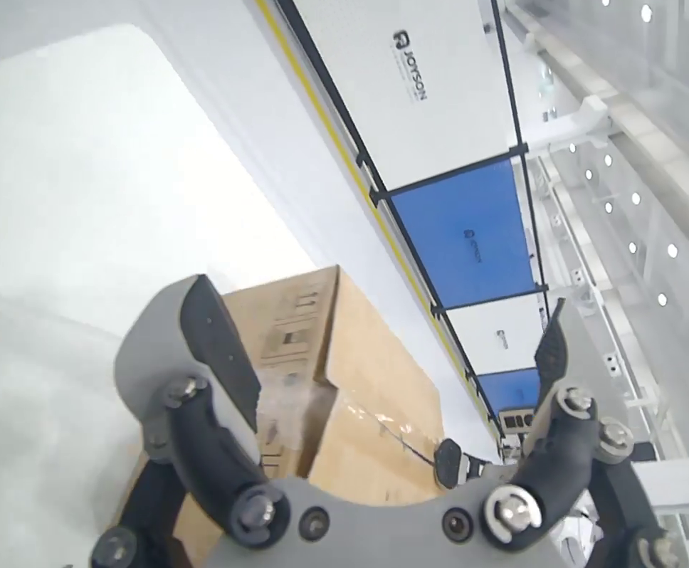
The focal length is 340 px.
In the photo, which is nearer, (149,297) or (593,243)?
(149,297)

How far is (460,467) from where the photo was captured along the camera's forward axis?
41.0 centimetres

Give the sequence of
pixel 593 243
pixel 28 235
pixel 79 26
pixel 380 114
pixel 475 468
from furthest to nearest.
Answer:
pixel 593 243 > pixel 380 114 > pixel 79 26 > pixel 475 468 > pixel 28 235

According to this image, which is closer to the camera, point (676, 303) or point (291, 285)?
point (291, 285)

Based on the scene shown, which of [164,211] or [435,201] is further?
[435,201]

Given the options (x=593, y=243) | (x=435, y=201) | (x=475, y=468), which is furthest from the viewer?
(x=593, y=243)

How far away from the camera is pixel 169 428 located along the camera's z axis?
0.239 ft

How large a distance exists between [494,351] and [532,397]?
129.4 centimetres

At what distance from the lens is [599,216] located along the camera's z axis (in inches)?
296.76

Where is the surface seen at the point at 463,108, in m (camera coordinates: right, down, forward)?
(0.745, -1.116, 2.064)

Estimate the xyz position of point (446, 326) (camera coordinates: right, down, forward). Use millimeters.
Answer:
(1150, 475, 3724)

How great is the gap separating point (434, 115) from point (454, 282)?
1.600m

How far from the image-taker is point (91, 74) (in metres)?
0.330

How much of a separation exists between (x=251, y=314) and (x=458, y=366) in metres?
4.125

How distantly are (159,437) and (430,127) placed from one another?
2.456 m

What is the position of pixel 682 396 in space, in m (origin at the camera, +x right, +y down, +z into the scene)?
(6.391, 2.157, 5.468)

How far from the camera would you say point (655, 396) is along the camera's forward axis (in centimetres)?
575.5

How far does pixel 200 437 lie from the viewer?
0.236 ft

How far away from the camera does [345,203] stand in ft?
7.484

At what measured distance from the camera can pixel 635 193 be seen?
678.5 cm

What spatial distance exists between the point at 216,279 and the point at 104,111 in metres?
0.190

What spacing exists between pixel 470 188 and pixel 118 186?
8.186ft

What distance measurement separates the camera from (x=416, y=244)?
2965 millimetres
